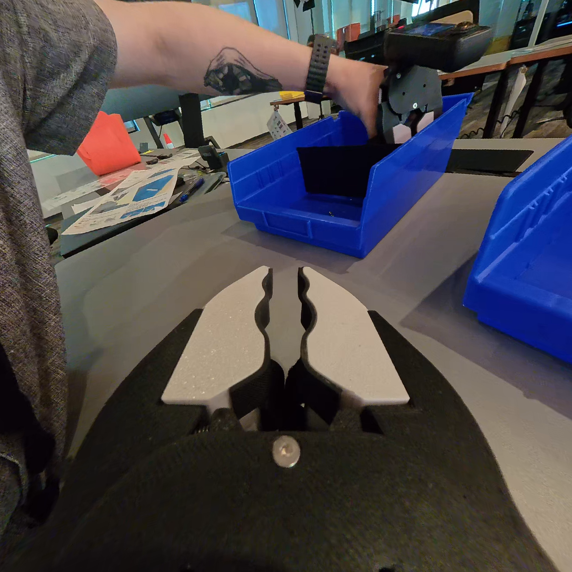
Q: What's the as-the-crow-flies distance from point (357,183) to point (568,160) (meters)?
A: 0.227 meters
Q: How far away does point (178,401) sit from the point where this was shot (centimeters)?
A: 6.3 centimeters
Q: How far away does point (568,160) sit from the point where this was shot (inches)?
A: 6.5 inches
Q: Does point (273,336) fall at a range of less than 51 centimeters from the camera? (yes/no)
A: Yes
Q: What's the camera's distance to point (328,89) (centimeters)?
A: 34.0 centimeters
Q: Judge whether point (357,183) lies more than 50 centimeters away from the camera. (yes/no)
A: No
